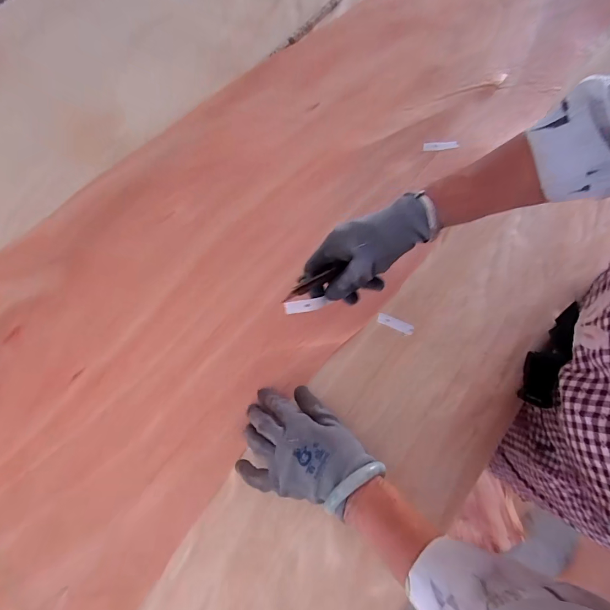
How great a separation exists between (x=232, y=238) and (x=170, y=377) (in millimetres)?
213

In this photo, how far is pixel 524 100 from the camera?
0.551 meters

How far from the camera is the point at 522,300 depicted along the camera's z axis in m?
0.441

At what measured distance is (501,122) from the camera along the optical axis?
0.544 m

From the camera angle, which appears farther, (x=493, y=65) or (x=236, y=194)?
(x=493, y=65)

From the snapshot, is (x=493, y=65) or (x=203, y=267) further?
(x=493, y=65)

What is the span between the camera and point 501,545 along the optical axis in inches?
40.06

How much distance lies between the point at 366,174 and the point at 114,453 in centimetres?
51.3

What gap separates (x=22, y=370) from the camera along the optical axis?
470 mm

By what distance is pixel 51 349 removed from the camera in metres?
0.477

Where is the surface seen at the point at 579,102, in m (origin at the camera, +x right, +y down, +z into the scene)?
(0.226, -0.167, 0.283)

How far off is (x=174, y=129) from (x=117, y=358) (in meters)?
0.368

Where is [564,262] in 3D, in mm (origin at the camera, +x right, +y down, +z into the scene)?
(338, -56, 449)

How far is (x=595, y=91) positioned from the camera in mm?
281

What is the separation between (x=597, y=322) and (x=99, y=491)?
0.539 meters

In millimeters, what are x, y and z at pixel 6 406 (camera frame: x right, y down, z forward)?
(-392, 133, 452)

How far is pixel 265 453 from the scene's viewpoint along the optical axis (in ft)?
1.215

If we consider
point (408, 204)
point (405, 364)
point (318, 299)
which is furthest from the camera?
point (405, 364)

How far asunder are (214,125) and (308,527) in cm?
57.9

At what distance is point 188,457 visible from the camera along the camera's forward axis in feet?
1.386

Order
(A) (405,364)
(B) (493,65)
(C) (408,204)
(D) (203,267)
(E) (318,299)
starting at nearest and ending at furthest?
(C) (408,204) < (E) (318,299) < (A) (405,364) < (D) (203,267) < (B) (493,65)

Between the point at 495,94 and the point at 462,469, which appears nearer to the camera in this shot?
the point at 462,469

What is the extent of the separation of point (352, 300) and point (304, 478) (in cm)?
19.4
